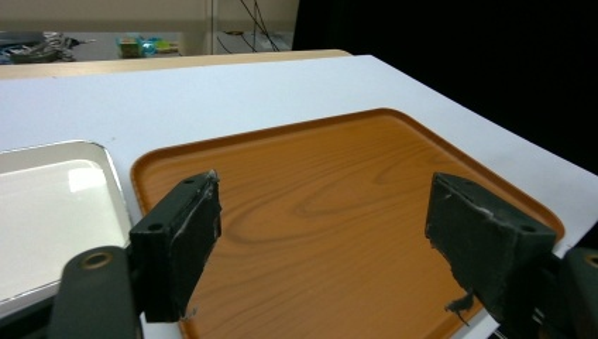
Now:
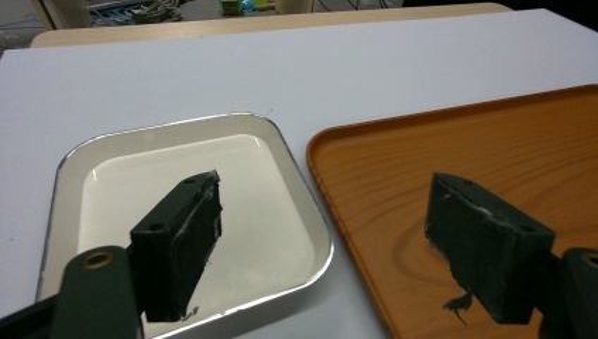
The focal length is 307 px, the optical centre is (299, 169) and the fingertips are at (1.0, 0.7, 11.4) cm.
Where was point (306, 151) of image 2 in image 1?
[131, 170]
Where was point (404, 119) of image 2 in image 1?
[228, 138]
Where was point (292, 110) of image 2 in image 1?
[131, 138]
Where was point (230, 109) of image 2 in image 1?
[66, 138]
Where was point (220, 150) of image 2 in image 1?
[51, 174]
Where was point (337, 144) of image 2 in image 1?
[165, 162]
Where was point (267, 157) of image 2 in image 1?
[97, 177]
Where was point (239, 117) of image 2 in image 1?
[71, 145]
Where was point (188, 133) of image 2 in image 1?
[19, 161]
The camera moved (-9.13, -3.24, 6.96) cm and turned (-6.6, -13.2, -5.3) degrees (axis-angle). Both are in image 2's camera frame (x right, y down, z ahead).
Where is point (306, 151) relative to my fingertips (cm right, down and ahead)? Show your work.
Same point in image 1: (131, 170)
Lens distortion: small
Without the rotation = (131, 170) rotated by (6.6, 13.2, 5.3) degrees = (215, 125)
Parallax in x = 215 - 306 = -91 px
Pixels from centre = 215 - 299 = -84 px
Depth = (focal length × move right - pixels from centre × move ahead) / parallax = (307 × (-9.13) - (-84) × 6.96) / (-91) = (-2802.91 - (-584.64)) / (-91) = -2218.27 / (-91) = 24.4 cm
Right of the camera = (x - centre x) × depth / focal length = (306 - 299) × 24.4 / 307 = 0.6 cm
Down from the camera = (y - centre y) × depth / focal length = (151 - 169) × 24.4 / 307 = -1.4 cm
Offset = (right, down, depth) - fingertips = (0.6, -1.4, 24.4) - (1.0, 0.7, 11.4) = (-0.4, -2.1, 13.0) cm
If I closed now, would that point be between the fingertips? no
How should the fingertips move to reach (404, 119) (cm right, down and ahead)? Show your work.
Same point in image 1: (228, 138)
Lens distortion: small
Without the rotation = (228, 138) rotated by (6.6, 13.2, 5.3) degrees = (304, 100)
Parallax in x = 304 - 404 = -100 px
Pixels from centre = 304 - 299 = 5 px
Depth = (focal length × move right - pixels from centre × move ahead) / parallax = (307 × (-9.13) - 5 × 6.96) / (-100) = (-2802.91 - 34.8) / (-100) = -2837.71 / (-100) = 28.4 cm
Right of the camera = (x - centre x) × depth / focal length = (404 - 299) × 28.4 / 307 = 9.7 cm
Down from the camera = (y - centre y) × depth / focal length = (119 - 169) × 28.4 / 307 = -4.6 cm
Offset = (right, down, depth) - fingertips = (9.7, -4.6, 28.4) - (1.0, 0.7, 11.4) = (8.7, -5.3, 17.0) cm
If I closed now, would that point be between the fingertips? no
